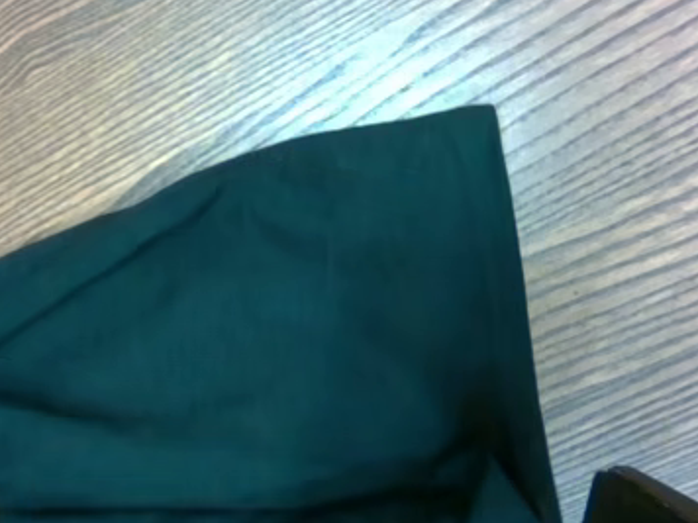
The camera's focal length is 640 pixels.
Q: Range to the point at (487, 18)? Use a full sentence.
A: From the lens, the point at (487, 18) is about 0.306 metres away.
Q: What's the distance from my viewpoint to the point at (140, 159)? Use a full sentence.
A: From the lens, the point at (140, 159) is about 0.330 metres away.
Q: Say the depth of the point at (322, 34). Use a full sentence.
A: From where the picture was taken, the point at (322, 34) is about 0.316 metres away.
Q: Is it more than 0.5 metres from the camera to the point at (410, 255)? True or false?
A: false
